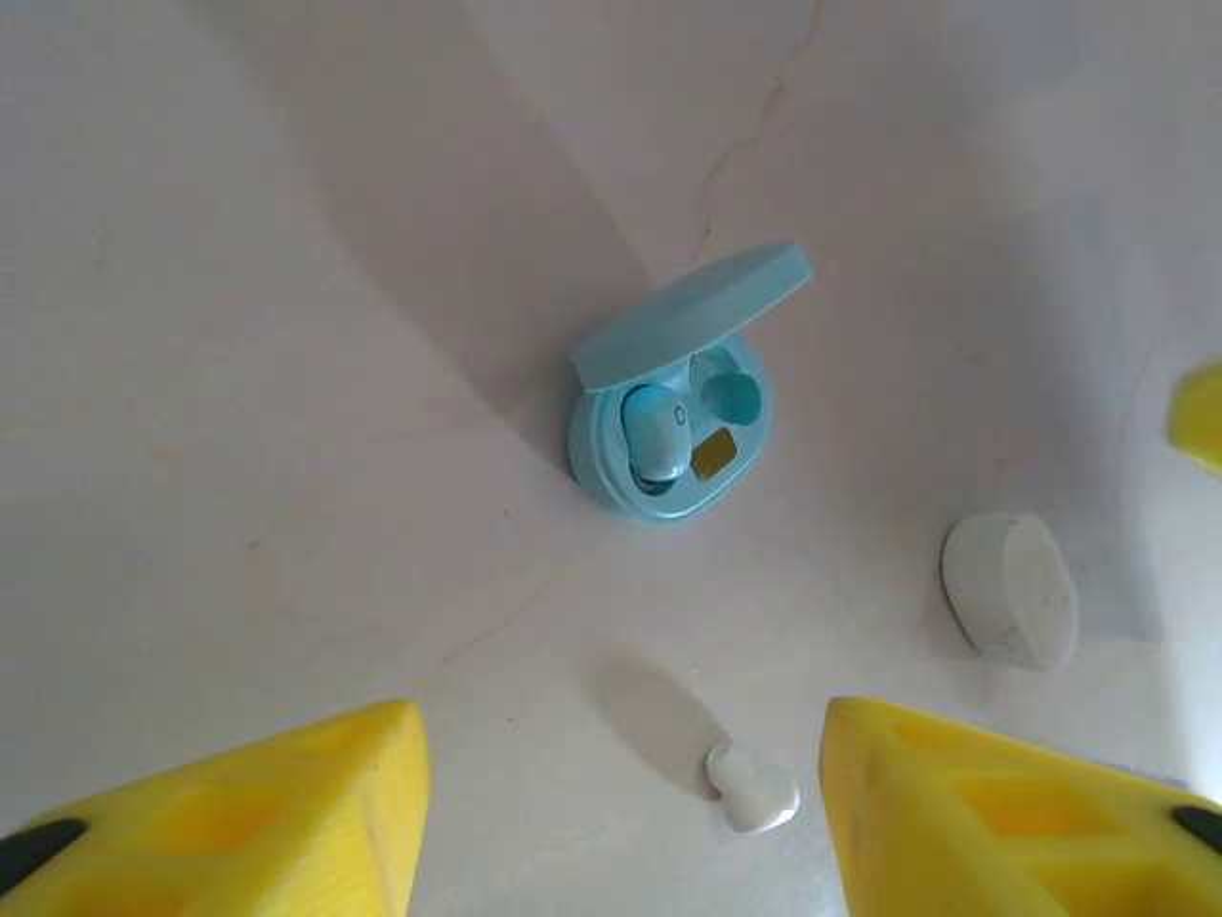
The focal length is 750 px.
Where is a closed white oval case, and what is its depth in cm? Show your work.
Pixel: (1009, 589)
Opposite edges: (1010, 512), (1010, 663)
Size in the image = 663 - 512 = 151 px
Actual size ≈ 5.2 cm
Depth = focal length × actual size / size in the image = 750 × 5.2 / 151 = 25.8 cm
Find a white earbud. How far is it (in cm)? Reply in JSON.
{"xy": [751, 788], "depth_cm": 18.8}
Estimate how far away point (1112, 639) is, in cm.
33.5
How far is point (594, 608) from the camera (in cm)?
17.8
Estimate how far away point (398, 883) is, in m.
0.083
